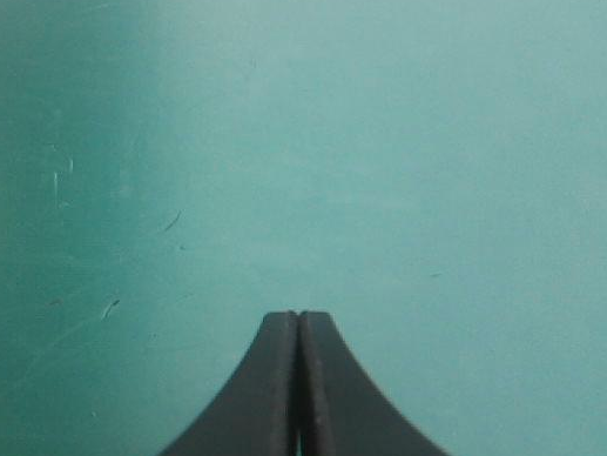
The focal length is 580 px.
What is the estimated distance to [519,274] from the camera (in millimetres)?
190

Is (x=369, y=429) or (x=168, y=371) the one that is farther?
(x=168, y=371)

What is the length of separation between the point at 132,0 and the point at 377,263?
5.79 inches

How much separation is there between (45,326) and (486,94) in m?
0.173

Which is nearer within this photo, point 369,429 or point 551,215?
point 369,429

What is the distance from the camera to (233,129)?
210mm

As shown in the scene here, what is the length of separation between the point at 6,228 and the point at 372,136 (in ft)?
0.427

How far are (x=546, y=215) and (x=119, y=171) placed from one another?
0.147 m

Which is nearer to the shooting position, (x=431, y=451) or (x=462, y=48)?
(x=431, y=451)

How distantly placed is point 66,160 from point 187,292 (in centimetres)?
6.7

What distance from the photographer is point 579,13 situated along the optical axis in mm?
232

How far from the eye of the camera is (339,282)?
0.188 metres

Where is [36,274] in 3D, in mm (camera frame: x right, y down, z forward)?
(-86, 15, 188)

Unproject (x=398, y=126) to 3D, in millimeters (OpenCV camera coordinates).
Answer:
(35, -37, 211)

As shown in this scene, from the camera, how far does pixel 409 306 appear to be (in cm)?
18.6

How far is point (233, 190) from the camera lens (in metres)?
0.201

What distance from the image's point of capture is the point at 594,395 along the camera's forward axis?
17.7 cm

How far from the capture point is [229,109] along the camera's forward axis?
0.213 m

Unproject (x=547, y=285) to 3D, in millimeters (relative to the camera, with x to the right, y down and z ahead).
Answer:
(78, 18, 189)

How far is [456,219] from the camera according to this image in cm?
19.8

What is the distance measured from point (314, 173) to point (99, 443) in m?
0.108
